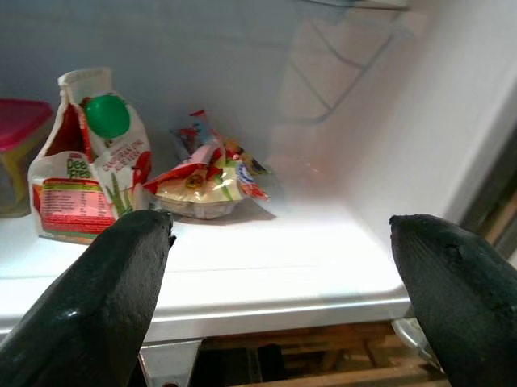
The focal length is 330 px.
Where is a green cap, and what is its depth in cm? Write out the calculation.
Position in the image: (107, 117)
Endpoints: (102, 95), (113, 138)
Apparent span = sqrt((113 - 102)^2 + (138 - 95)^2) = 44 px
Real span: about 2.9 cm
Distance from the camera = focal length * real span / apparent span = 330 * 2.9 / 44 = 21.8 cm
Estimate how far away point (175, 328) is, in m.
0.201
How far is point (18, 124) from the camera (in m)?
0.242
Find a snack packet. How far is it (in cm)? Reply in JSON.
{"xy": [206, 181], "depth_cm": 26.3}
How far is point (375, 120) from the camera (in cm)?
27.6
